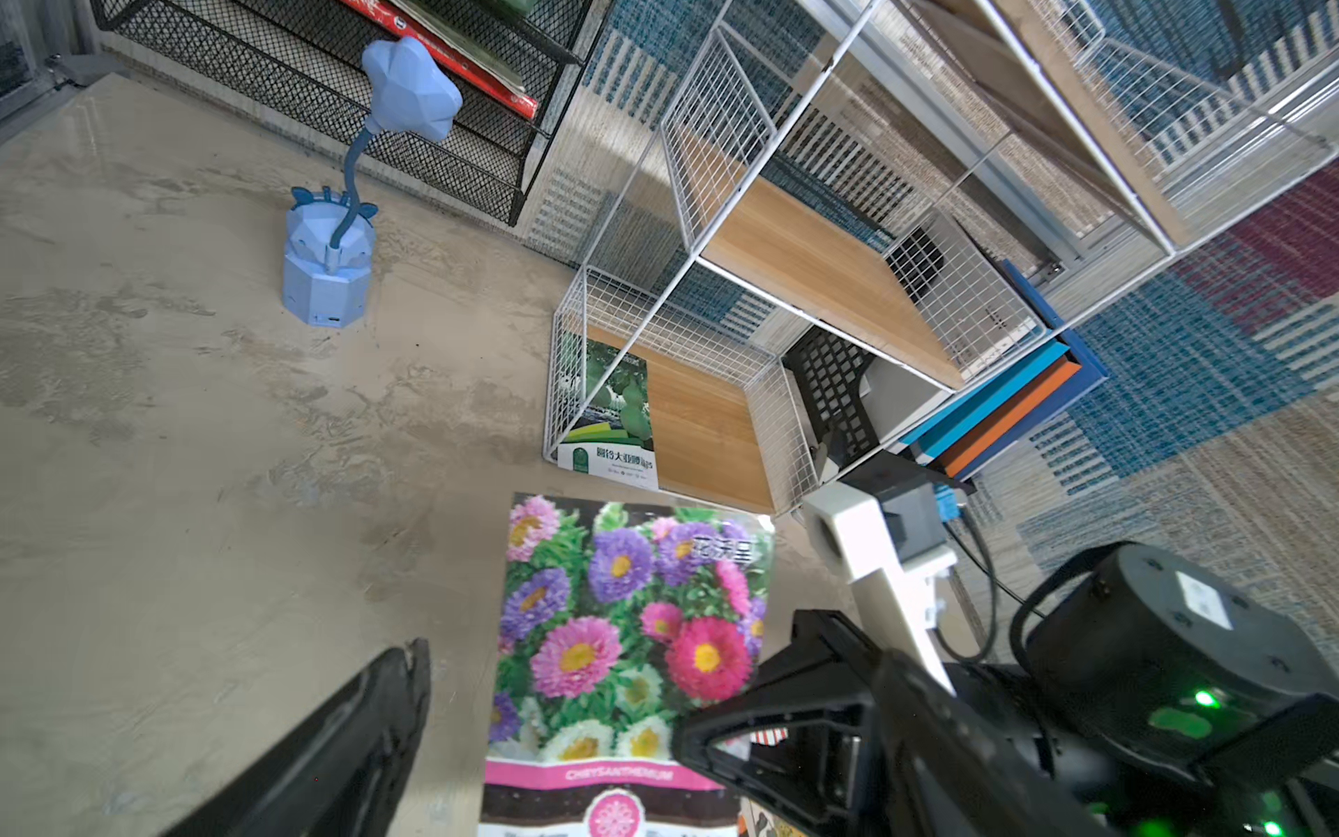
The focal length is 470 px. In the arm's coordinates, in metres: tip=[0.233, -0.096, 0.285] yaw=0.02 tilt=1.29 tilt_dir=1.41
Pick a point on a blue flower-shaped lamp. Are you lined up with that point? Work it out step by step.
Blue flower-shaped lamp: pixel (329, 268)
Going straight down, the gripper lands at: (389, 811)
Offset right in the image ≈ -0.165 m
Offset up in the image ≈ 0.301 m
Image right, in the arm's axes = (cos(yaw), sin(yaw)) = (cos(0.02), sin(0.02)) = (1.000, 0.020)
Image up, in the arm's axes = (-sin(yaw), cos(yaw)) = (-0.020, 1.000)
Move = offset right * image right + offset up * image up = -0.165 * (1.000, 0.020) + 0.301 * (-0.020, 1.000) = (-0.171, 0.298) m
New position = tip + move = (0.233, -0.096) + (-0.171, 0.298) = (0.062, 0.202) m
Length of the move = sqrt((-0.171)^2 + 0.298^2) = 0.344 m
Lined up (within 0.02 m)? 0.344 >= 0.02, so no
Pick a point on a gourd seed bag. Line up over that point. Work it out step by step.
Gourd seed bag: pixel (615, 406)
Going straight down, the gripper lands at: (389, 811)
Offset right in the image ≈ 0.114 m
Offset up in the image ≈ 0.338 m
Image right, in the arm's axes = (cos(yaw), sin(yaw)) = (cos(0.02), sin(0.02)) = (1.000, 0.020)
Image up, in the arm's axes = (-sin(yaw), cos(yaw)) = (-0.020, 1.000)
Move = offset right * image right + offset up * image up = 0.114 * (1.000, 0.020) + 0.338 * (-0.020, 1.000) = (0.107, 0.340) m
New position = tip + move = (0.233, -0.096) + (0.107, 0.340) = (0.340, 0.244) m
Length of the move = sqrt(0.107^2 + 0.340^2) = 0.356 m
Already lined up (within 0.02 m)? 0.356 >= 0.02, so no
